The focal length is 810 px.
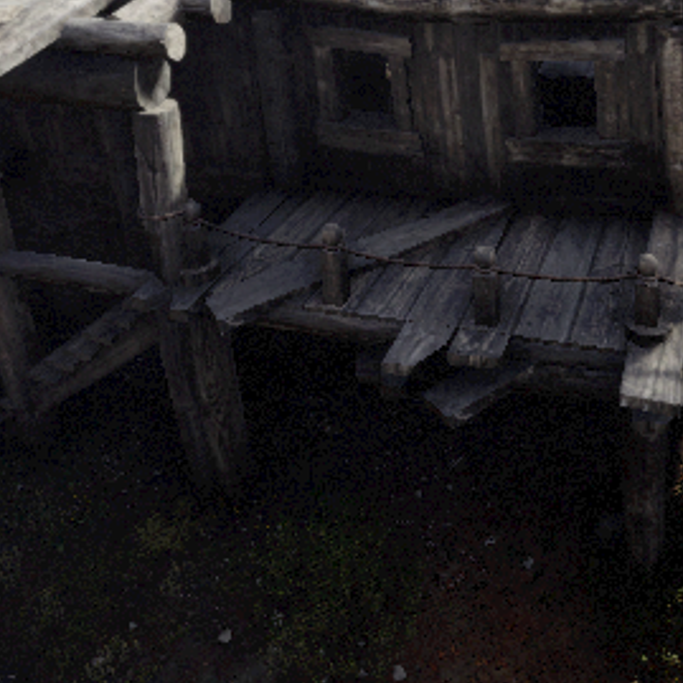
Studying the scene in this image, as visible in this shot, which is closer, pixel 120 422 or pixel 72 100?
pixel 72 100

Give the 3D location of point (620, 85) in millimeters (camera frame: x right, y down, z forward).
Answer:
(2927, -2680, 7939)

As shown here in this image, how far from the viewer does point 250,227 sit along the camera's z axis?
9634mm

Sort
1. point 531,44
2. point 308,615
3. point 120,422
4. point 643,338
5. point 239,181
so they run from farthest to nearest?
point 120,422, point 239,181, point 308,615, point 531,44, point 643,338

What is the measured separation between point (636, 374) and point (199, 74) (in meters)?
6.43

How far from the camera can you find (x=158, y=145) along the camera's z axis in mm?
8112

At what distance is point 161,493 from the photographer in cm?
1050

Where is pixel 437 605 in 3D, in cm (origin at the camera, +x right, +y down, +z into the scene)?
(104, 256, 880)

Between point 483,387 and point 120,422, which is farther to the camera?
point 120,422

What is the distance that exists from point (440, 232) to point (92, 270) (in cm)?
365

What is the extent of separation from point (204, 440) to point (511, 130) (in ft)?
15.9

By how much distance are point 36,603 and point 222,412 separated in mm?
2399

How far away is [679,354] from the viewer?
6867mm

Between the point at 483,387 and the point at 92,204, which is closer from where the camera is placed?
the point at 483,387

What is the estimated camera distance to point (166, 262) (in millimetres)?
8700

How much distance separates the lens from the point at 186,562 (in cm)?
967

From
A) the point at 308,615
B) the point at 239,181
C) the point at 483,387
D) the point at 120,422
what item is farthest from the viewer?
the point at 120,422

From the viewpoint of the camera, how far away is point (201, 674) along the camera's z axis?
8.71m

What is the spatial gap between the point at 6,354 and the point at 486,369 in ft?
18.9

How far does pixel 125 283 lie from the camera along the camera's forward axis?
9134mm

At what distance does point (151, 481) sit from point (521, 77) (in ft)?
20.8

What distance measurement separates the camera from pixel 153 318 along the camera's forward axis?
922 centimetres

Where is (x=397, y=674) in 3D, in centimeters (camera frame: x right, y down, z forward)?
(62, 299, 840)
